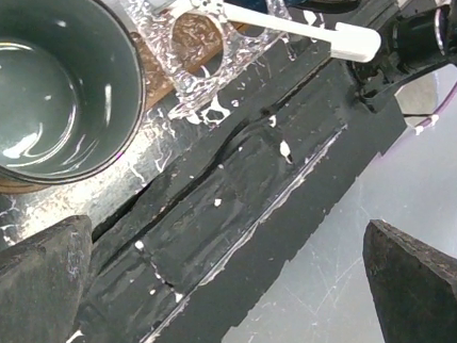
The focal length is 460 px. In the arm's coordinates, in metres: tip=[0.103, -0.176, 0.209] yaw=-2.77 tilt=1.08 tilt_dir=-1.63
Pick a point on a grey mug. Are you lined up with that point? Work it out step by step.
Grey mug: pixel (35, 81)
Spot straight below the gripper: (46, 210)
Offset right in the image ≈ -0.018 m
Offset up in the image ≈ 0.077 m
Image right, in the arm's axes = (cos(yaw), sin(yaw)) = (cos(-2.77), sin(-2.77)) = (-0.932, -0.363)
Image up, in the arm's axes = (-sin(yaw), cos(yaw)) = (0.363, -0.932)
Move = offset right × image right + offset up × image up = -0.018 × (-0.932, -0.363) + 0.077 × (0.363, -0.932) = (0.045, -0.065) m
Target = tip + move = (0.103, -0.176) + (0.045, -0.065) = (0.148, -0.241) m
Length of the move = √(0.045² + (-0.065)²) = 0.079 m
Lined up (within 0.02 m)? 0.079 ≥ 0.02, so no
